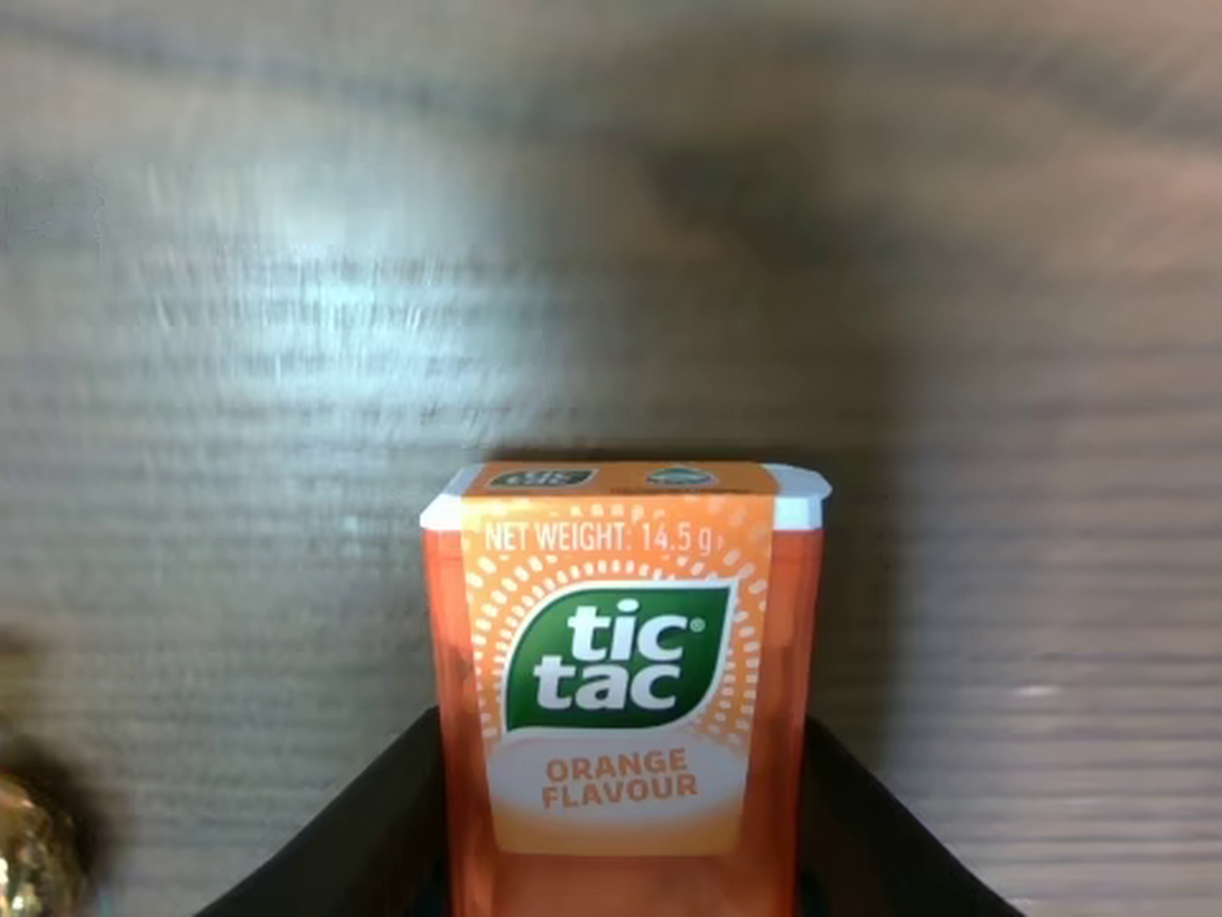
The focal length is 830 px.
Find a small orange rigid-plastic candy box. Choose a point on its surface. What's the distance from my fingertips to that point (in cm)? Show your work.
Where the fingertips would meet: at (608, 766), depth ~ 9.6 cm
Small orange rigid-plastic candy box: at (619, 571), depth ~ 7.5 cm
Ahead = object depth - fingertip depth = 7.5 - 9.6 = -2.1 cm
Right of the fingertips ~ 0.1 cm
Down from the fingertips ~ -2.6 cm
Distance = sqrt(ahead**2 + right**2 + down**2) = sqrt((-2.1)**2 + 0.1**2 + (-2.6)**2) = 3.3 cm
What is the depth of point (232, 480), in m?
0.100
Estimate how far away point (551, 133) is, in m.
0.093
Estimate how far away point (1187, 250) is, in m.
0.099
